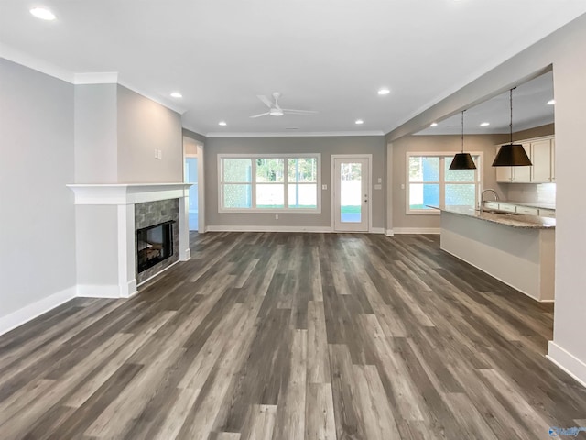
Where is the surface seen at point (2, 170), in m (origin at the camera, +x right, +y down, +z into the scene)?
(-2.56, -0.44, 3.00)

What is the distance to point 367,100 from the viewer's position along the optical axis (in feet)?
16.9

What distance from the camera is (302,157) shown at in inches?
347

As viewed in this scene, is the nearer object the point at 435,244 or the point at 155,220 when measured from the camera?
the point at 155,220

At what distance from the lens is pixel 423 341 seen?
2.79 m

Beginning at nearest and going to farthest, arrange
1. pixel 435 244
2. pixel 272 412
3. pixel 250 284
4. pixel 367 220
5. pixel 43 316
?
pixel 272 412 < pixel 43 316 < pixel 250 284 < pixel 435 244 < pixel 367 220

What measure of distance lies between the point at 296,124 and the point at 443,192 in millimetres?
4193

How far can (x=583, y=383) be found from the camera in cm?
218

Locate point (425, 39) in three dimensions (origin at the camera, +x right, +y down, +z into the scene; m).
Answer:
(1.16, -1.57, 2.98)

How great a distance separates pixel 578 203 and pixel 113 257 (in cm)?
434

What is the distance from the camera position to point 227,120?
684cm

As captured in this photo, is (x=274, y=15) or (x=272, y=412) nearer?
(x=272, y=412)

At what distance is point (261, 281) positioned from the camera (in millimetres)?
4504

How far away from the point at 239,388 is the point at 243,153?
24.1ft

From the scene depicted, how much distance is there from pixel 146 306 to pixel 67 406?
1.69 m

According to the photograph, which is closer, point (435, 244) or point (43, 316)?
point (43, 316)

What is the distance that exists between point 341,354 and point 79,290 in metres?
3.18

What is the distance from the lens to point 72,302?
3.77 meters

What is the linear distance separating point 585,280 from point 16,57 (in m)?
4.87

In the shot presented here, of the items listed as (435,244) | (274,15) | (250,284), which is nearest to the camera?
(274,15)

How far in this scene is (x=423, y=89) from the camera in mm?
4512

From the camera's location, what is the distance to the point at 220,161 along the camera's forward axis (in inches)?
352

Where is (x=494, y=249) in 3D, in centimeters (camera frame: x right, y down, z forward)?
(274, 40, 462)
